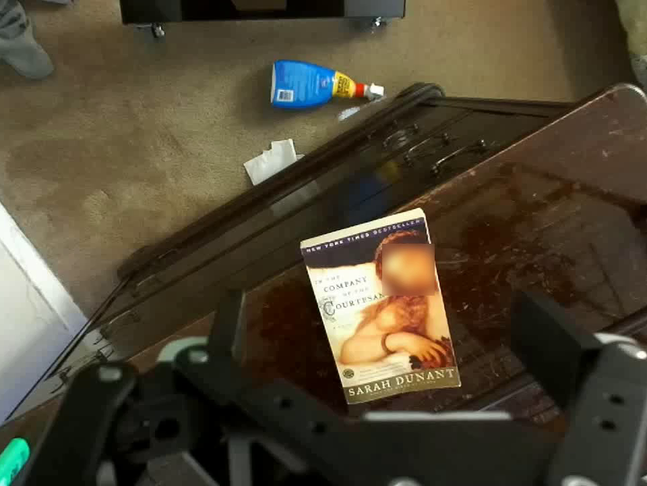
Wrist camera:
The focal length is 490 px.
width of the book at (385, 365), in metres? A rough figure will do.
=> 0.14 metres
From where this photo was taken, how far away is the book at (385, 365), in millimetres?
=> 588 millimetres
